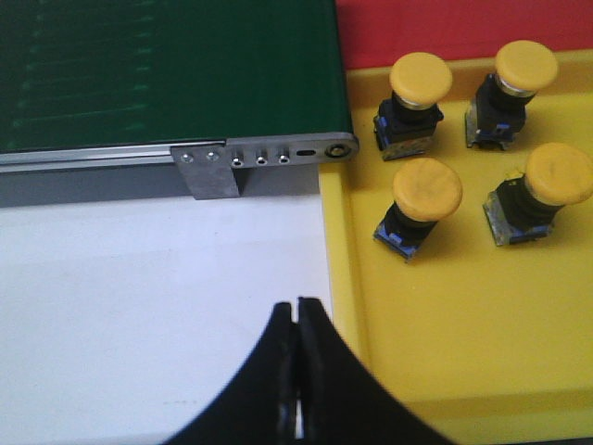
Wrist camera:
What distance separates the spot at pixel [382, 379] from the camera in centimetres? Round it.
Roughly 28 cm.
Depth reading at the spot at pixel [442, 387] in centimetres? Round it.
Roughly 28 cm.
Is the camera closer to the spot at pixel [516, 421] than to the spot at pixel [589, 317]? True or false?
True.
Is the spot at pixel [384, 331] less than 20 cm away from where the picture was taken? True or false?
False.
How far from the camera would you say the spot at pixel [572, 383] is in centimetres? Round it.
Roughly 28 cm.
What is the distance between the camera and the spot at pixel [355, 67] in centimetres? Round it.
Roughly 34 cm.
